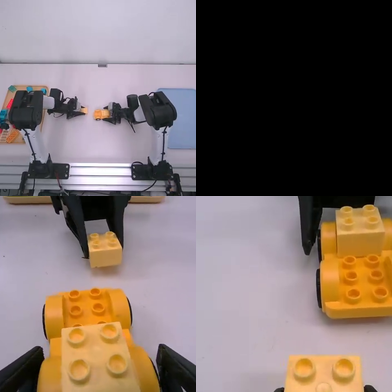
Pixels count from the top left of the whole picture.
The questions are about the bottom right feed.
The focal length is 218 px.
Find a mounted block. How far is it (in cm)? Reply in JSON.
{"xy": [360, 241], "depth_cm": 14.3}
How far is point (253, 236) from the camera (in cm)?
21.6
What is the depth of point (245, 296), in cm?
16.7
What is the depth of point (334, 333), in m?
0.142
